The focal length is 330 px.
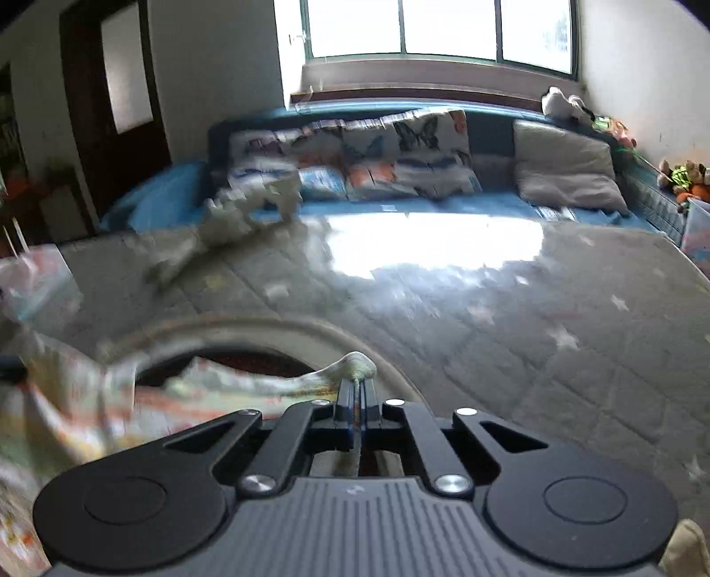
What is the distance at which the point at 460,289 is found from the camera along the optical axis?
0.868 ft

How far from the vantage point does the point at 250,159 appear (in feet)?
4.660

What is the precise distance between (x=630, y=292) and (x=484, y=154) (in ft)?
4.654

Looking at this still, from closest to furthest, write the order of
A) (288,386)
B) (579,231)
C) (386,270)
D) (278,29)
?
(288,386), (386,270), (579,231), (278,29)

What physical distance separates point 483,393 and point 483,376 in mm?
14

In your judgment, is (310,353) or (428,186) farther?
(428,186)

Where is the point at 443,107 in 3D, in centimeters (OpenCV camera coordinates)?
(42.8, -96.3, 134.4)

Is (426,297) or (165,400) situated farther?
(426,297)

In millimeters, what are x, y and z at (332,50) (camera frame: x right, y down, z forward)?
(-159, -1814, 1814)

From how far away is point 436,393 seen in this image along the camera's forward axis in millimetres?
189

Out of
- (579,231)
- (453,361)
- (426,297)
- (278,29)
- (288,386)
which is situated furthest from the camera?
(278,29)

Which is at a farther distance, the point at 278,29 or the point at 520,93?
the point at 520,93

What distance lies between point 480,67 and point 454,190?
4.072ft

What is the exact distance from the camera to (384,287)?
0.273 m

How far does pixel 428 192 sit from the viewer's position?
1.294 meters

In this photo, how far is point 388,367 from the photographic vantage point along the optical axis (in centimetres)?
20.8

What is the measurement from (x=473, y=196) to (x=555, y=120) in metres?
0.753

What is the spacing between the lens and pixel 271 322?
24.9 centimetres

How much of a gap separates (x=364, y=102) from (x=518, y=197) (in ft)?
3.014

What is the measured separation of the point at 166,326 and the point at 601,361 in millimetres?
350

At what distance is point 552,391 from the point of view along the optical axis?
178 mm

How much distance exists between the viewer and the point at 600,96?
144.0 centimetres

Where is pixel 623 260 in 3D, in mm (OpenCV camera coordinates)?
(314, -55, 289)
